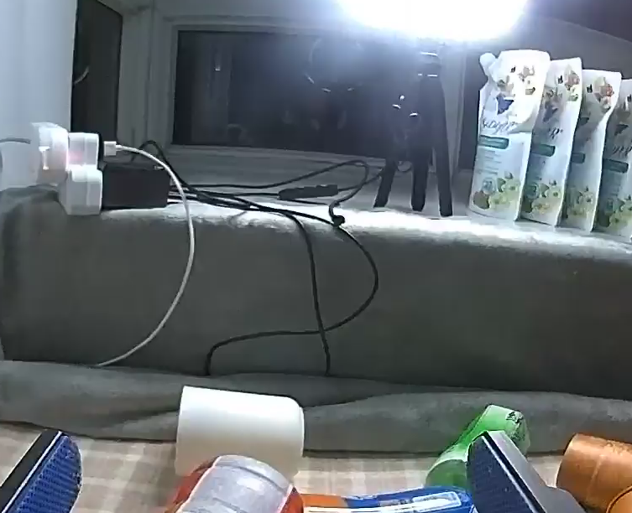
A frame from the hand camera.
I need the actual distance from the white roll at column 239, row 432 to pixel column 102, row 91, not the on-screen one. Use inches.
36.0 inches
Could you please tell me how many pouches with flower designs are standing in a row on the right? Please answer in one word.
Four
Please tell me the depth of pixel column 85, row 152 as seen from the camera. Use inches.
16.8 inches
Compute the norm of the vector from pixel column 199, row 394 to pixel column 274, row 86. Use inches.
36.8 inches
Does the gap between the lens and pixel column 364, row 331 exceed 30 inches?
no
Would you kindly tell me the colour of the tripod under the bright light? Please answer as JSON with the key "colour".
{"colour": "black"}
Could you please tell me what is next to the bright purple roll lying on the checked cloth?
The roll on the checked cloth is white rather than purple, and a clear, rounded container with red edges is next to it.
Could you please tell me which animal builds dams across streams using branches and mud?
Beavers build dams across streams using branches and mud.
